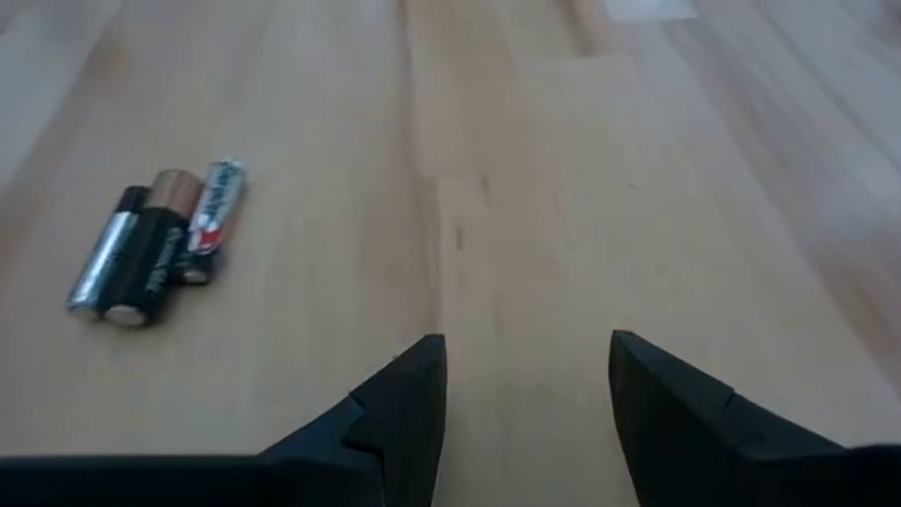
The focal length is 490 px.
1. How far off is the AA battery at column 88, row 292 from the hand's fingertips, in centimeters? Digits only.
11.2
